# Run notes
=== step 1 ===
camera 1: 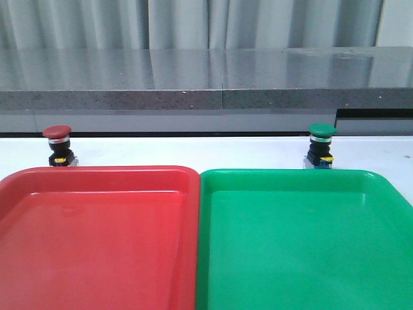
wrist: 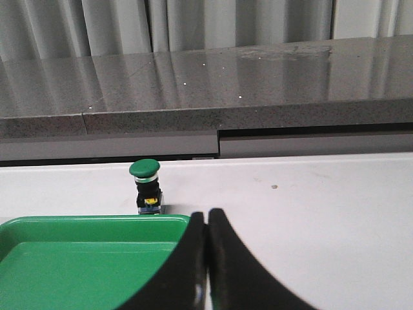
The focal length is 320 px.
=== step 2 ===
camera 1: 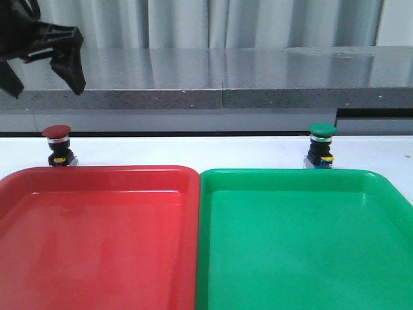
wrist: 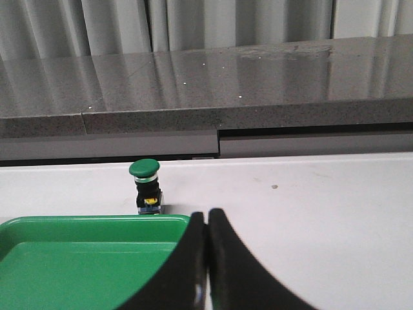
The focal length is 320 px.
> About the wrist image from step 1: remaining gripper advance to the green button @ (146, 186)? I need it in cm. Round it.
Approximately 25 cm.
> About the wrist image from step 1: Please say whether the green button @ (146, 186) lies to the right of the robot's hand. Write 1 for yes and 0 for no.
0
